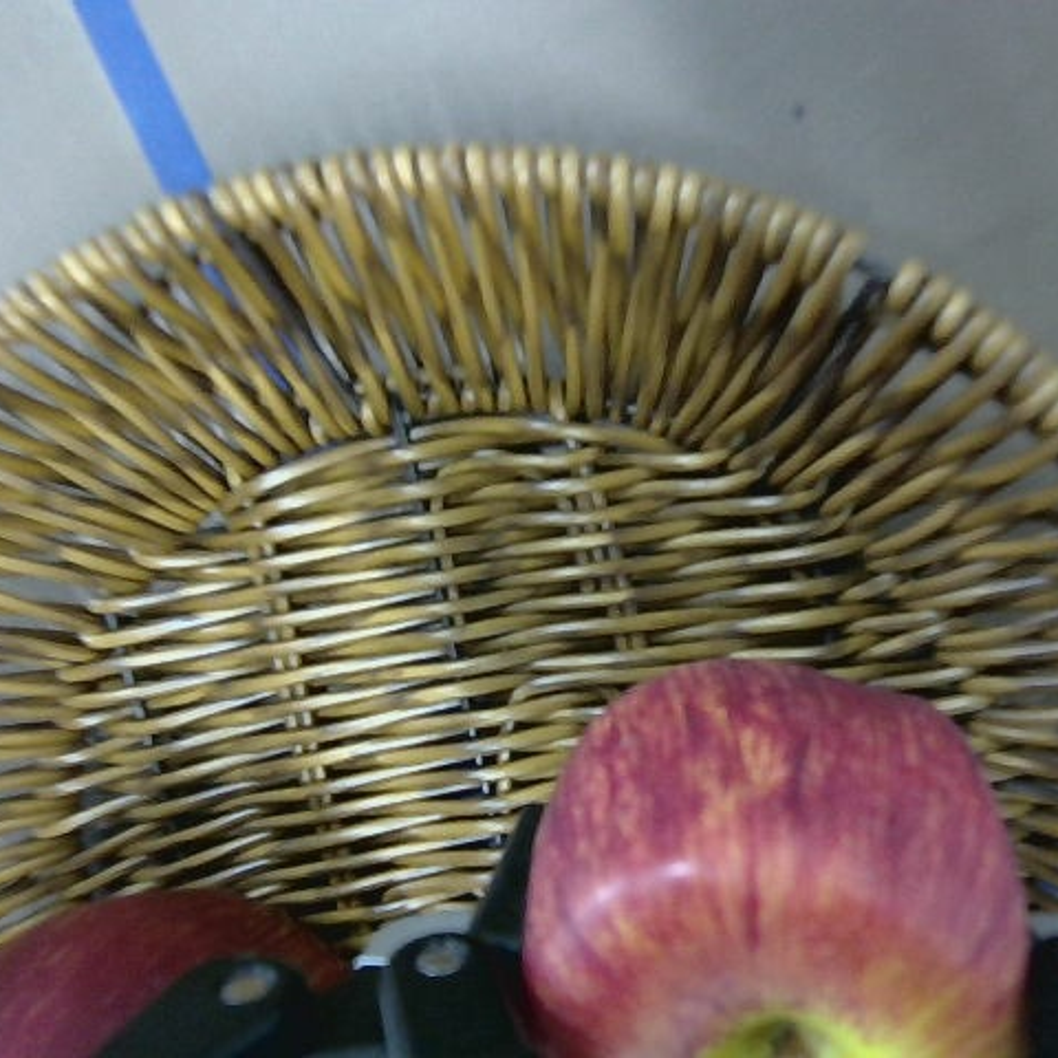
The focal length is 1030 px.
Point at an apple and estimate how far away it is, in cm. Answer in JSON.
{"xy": [774, 860], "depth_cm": 10.6}
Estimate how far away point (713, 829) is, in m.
0.108
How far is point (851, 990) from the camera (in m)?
0.105
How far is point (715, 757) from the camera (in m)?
0.114
